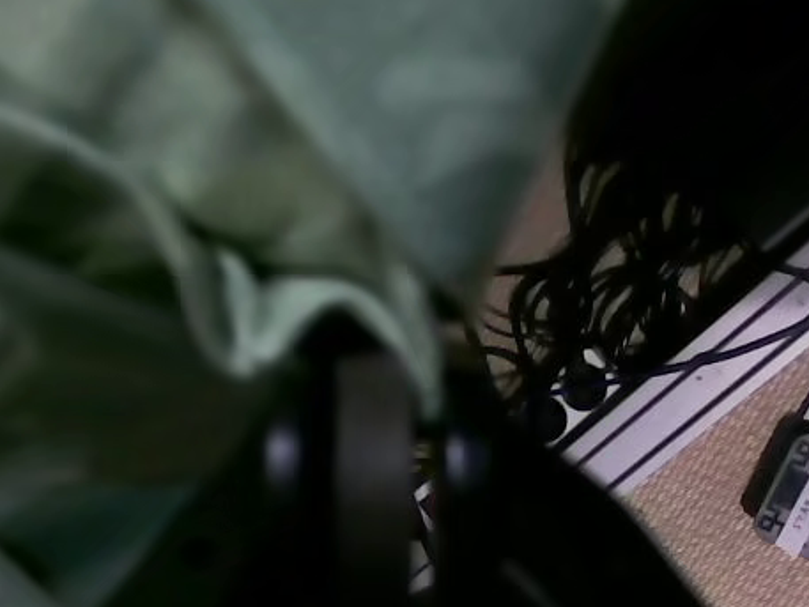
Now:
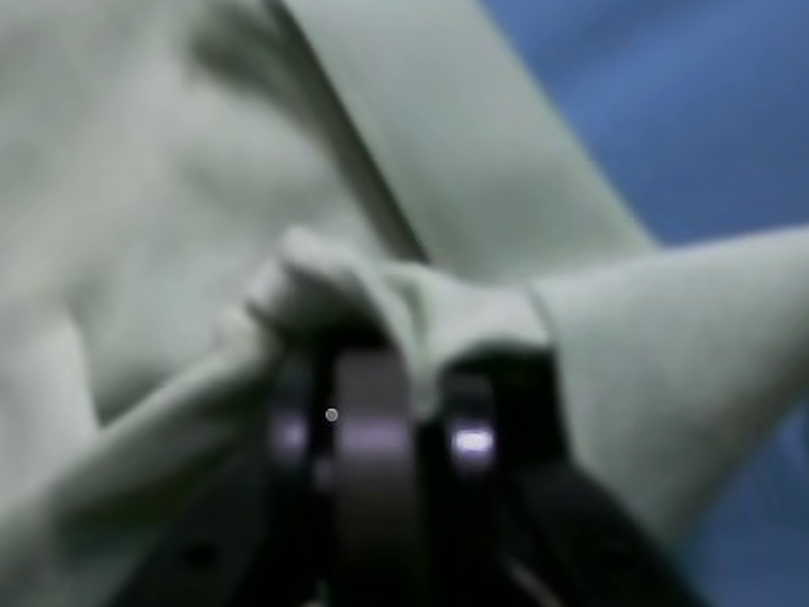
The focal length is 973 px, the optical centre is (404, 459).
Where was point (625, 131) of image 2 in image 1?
out of view
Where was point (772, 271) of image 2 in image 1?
out of view
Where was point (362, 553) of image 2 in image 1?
moved
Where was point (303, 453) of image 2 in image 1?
on the gripper
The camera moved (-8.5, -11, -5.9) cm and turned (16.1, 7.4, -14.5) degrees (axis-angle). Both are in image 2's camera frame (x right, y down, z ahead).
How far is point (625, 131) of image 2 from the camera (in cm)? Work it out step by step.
In image 1: out of view, so can't triangulate
Estimated depth: about 18.6 cm
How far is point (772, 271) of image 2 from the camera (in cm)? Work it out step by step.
In image 1: out of view, so can't triangulate
Estimated depth: about 12.3 cm
